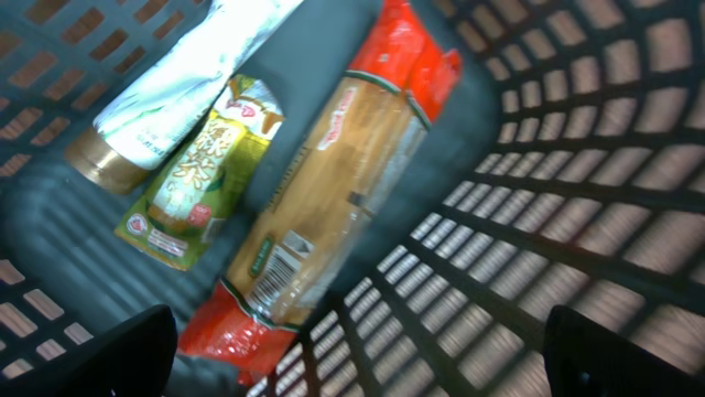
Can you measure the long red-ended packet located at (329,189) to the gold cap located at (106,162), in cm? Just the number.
14.4
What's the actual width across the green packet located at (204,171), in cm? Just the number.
5.2
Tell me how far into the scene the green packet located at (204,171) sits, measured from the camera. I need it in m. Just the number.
0.232
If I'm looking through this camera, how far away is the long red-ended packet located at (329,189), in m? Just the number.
0.246
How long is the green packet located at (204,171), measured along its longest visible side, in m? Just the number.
0.136
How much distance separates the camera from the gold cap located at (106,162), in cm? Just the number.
22.6
